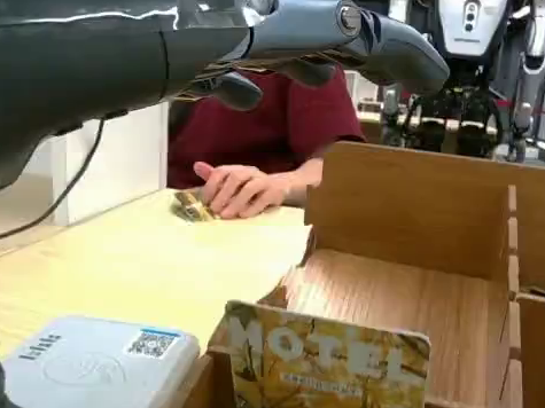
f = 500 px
The distance between the camera and the card at (327, 389) comes out to 132 mm.
Pixel (401, 406) lies at a distance from the card at (327, 389) of about 19 mm.
In this image, the depth of pixel (376, 397) is roughly 127 mm.
